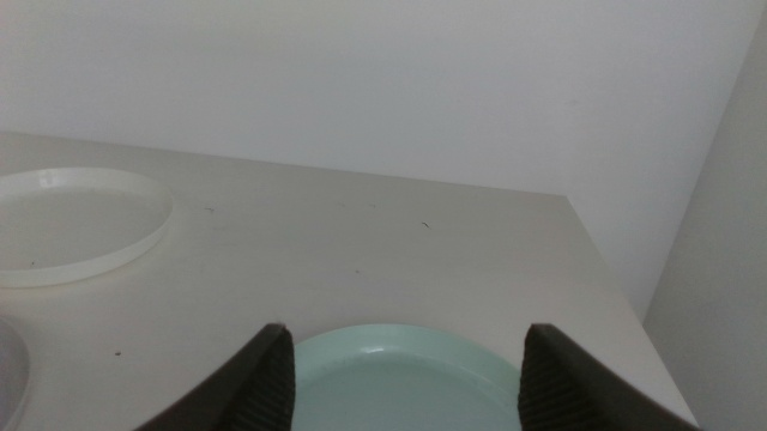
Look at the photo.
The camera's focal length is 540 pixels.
Input: Measure how far the mint green bowl @ (x=396, y=383) sits above or below the gripper's centerline in the wrist view. I need it in millimetres.
Output: 147 millimetres down
Input: How far forward until the jaws are level with the mint green bowl @ (x=396, y=383)? I need it in millimetres.
Output: 182 millimetres
Input: I need the distance between the fingertips and the white bowl @ (x=72, y=228). I need it in millimetres.
Output: 447 millimetres
